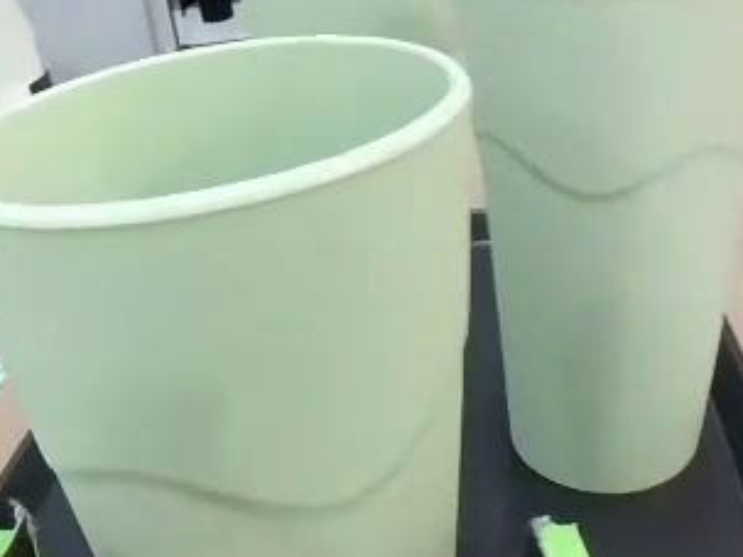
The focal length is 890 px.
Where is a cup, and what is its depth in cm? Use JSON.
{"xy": [221, 295], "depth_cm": 10.8}
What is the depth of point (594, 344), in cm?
23.9
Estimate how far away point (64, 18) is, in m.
4.017
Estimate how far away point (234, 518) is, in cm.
12.9
